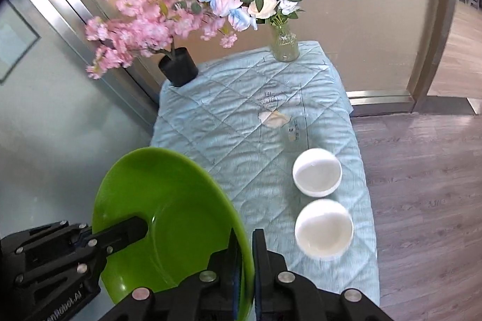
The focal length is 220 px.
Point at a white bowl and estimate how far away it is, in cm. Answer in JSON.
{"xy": [316, 170], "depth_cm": 43.2}
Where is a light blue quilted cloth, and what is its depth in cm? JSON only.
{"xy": [209, 120], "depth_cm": 60.0}
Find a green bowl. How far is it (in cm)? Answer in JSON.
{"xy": [156, 184], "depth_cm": 14.1}
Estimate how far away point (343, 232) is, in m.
0.388
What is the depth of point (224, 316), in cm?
6.4
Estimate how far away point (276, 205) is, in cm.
45.4
